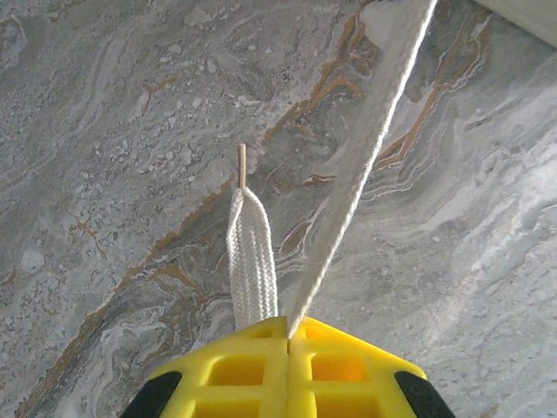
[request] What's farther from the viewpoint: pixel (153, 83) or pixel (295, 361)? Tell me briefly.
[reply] Pixel (153, 83) is more distant.
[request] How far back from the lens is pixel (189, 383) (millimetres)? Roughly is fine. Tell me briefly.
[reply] Around 60 millimeters.
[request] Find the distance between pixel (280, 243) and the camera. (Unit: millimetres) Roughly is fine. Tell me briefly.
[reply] About 141 millimeters.
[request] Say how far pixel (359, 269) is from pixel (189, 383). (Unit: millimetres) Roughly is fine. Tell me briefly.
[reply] I'd say 93 millimeters.
